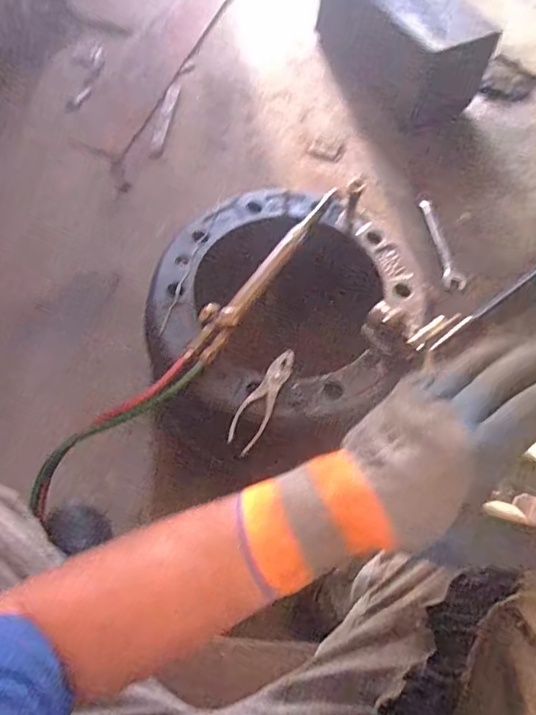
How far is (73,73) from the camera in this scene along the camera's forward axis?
1.256 m

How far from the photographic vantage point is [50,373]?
3.403 feet

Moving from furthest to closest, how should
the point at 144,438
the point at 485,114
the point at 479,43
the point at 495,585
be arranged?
the point at 485,114 > the point at 479,43 > the point at 144,438 > the point at 495,585

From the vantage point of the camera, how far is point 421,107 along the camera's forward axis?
121.5cm

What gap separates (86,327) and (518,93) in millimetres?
1219

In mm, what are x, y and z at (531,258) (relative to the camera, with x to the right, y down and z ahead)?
(604, -228, 1159)

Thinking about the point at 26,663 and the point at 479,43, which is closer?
the point at 26,663

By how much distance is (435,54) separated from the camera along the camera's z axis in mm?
1139

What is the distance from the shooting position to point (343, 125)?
124.8 cm

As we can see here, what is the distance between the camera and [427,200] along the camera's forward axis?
3.868 feet

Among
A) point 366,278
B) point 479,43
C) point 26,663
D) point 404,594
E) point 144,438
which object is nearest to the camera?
point 26,663

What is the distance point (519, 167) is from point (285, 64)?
0.666 metres

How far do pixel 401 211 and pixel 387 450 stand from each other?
3.174ft

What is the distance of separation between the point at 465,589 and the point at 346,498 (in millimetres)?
171

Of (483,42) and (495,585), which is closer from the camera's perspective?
(495,585)

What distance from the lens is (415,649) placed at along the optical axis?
0.384 meters

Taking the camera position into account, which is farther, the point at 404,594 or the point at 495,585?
the point at 404,594

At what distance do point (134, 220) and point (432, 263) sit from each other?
0.666 metres

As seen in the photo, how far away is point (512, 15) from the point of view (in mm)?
1501

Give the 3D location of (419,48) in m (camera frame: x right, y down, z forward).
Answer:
(0.344, -0.701, 1.147)

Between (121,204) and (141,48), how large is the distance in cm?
48.3

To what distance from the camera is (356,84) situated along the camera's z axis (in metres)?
1.291

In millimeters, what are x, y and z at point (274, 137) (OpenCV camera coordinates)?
(15, -542, 1249)
